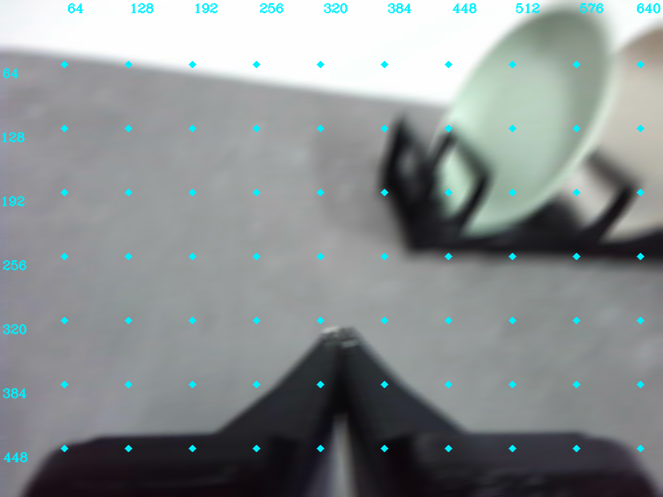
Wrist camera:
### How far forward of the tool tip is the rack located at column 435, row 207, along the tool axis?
277 millimeters along the approach axis.

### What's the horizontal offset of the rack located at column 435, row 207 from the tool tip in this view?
Probably 83 millimeters to the right.

